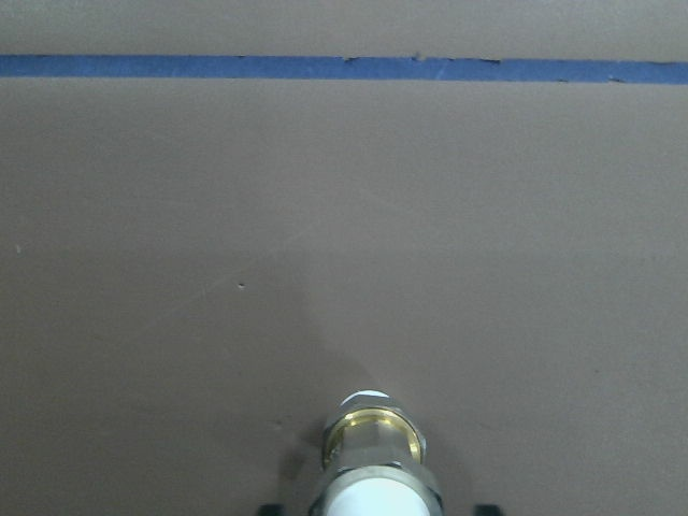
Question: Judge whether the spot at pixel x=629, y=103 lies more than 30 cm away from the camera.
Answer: no

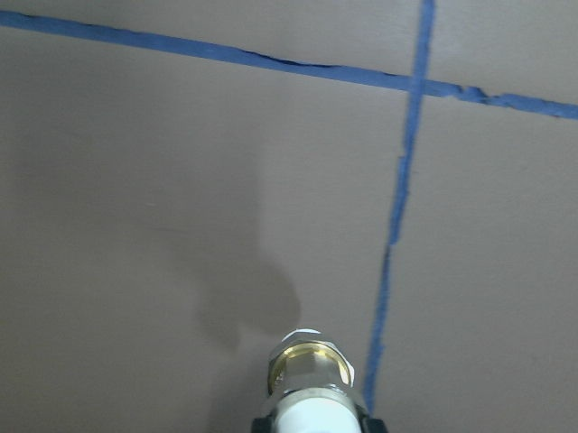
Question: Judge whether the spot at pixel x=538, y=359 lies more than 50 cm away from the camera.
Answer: no

